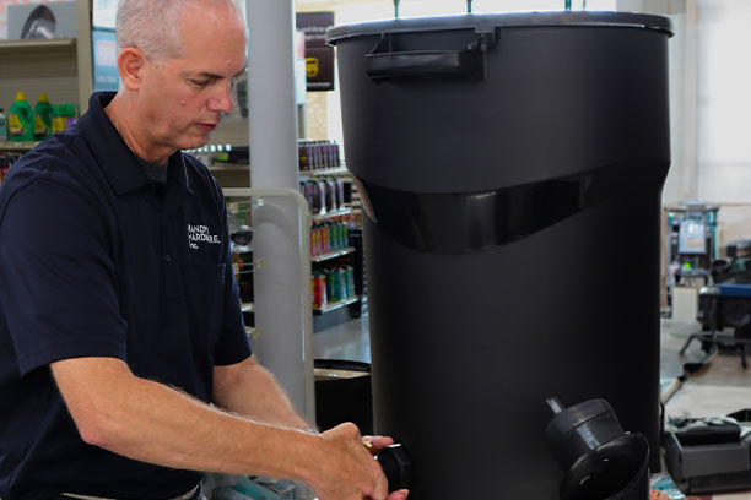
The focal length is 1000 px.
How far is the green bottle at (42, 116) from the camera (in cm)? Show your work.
Edges: (42, 93), (42, 139)
Actual size ≈ 25.8 cm
Size in the image = 139 − 93 = 46 px
Distance = focal length × actual size ÷ size in the image = 1000 × 25.8 ÷ 46 = 560.9 cm
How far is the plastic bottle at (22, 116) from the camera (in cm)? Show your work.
Edges: (20, 91), (21, 141)
Actual size ≈ 28.2 cm
Size in the image = √((21 − 20)² + (141 − 91)²) = 50 px
Distance = focal length × actual size ÷ size in the image = 1000 × 28.2 ÷ 50 = 564.0 cm
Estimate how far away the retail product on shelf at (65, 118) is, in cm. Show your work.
Edges: (60, 104), (60, 132)
Actual size ≈ 15.0 cm
Size in the image = 132 − 104 = 28 px
Distance = focal length × actual size ÷ size in the image = 1000 × 15.0 ÷ 28 = 535.7 cm
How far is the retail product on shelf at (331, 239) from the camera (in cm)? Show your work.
Edges: (310, 239), (348, 239)
Actual size ≈ 30.8 cm
Size in the image = 348 − 310 = 38 px
Distance = focal length × actual size ÷ size in the image = 1000 × 30.8 ÷ 38 = 810.5 cm
